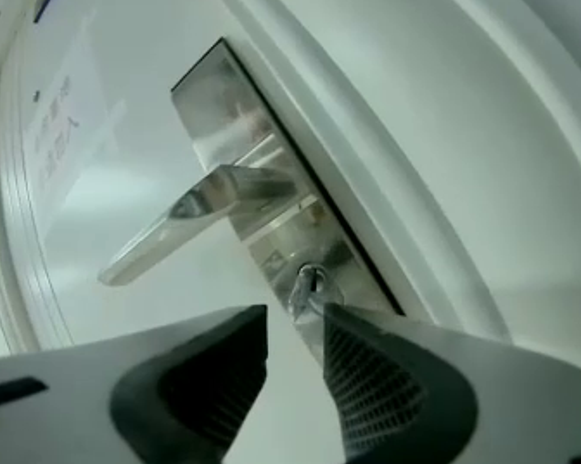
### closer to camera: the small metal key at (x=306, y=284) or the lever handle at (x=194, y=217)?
lever handle

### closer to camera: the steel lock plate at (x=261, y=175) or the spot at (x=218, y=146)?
steel lock plate at (x=261, y=175)

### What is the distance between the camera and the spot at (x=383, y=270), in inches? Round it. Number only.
6

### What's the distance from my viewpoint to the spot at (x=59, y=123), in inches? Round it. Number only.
12

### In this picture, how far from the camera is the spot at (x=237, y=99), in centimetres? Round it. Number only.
18

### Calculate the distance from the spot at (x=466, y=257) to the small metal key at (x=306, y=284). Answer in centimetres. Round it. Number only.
10

